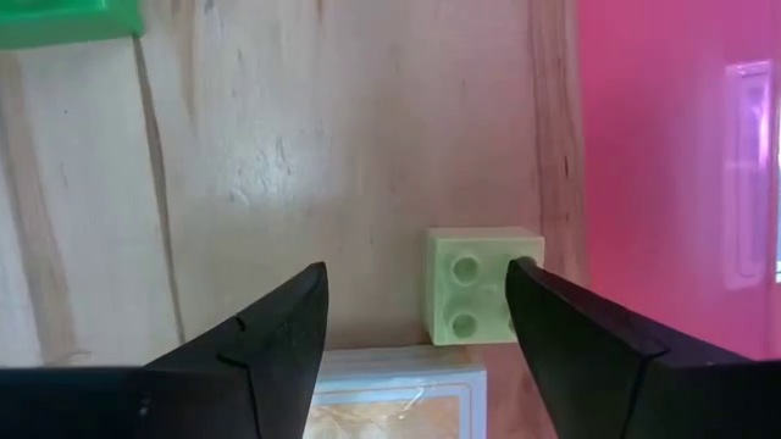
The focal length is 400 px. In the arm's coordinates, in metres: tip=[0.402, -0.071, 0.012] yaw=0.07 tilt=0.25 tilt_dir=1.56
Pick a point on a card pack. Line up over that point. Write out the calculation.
Card pack: pixel (391, 409)
Going straight down, the gripper lands at: (425, 281)
Offset right in the image ≈ -0.011 m
Offset up in the image ≈ -0.037 m
Image right, in the arm's axes = (cos(yaw), sin(yaw)) = (cos(0.07), sin(0.07)) = (0.998, 0.070)
Image up, in the arm's axes = (-sin(yaw), cos(yaw)) = (-0.070, 0.998)
Move = offset right * image right + offset up * image up = -0.011 * (0.998, 0.070) + (-0.037) * (-0.070, 0.998) = (-0.008, -0.038) m
Target = tip + move = (0.402, -0.071) + (-0.008, -0.038) = (0.394, -0.109) m
Distance to move = sqrt((-0.008)^2 + (-0.038)^2) = 0.039 m
Lined up before the move (within 0.02 m)? 0.039 >= 0.02, so no
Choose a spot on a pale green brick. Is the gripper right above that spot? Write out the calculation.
Pale green brick: pixel (485, 299)
Going straight down, the gripper lands at: (425, 281)
Offset right in the image ≈ 0.017 m
Offset up in the image ≈ -0.005 m
Image right, in the arm's axes = (cos(yaw), sin(yaw)) = (cos(0.07), sin(0.07)) = (0.998, 0.070)
Image up, in the arm's axes = (-sin(yaw), cos(yaw)) = (-0.070, 0.998)
Move = offset right * image right + offset up * image up = 0.017 * (0.998, 0.070) + (-0.005) * (-0.070, 0.998) = (0.017, -0.004) m
Target = tip + move = (0.402, -0.071) + (0.017, -0.004) = (0.419, -0.075) m
Distance to move = sqrt(0.017^2 + (-0.004)^2) = 0.017 m
Lined up (within 0.02 m)? 0.017 < 0.02, so yes
